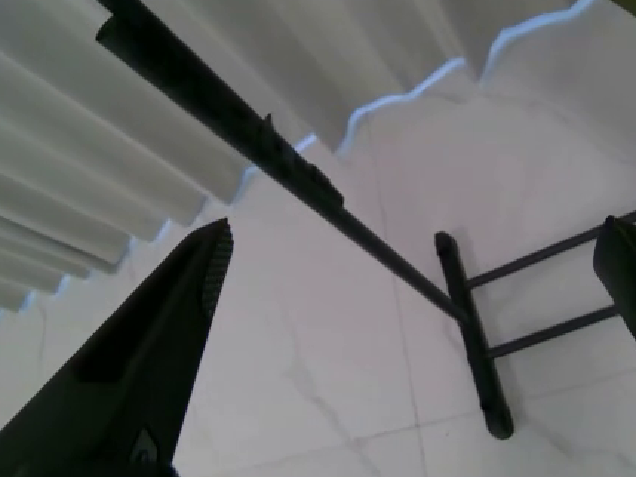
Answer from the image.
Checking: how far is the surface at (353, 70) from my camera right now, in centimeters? 119.8
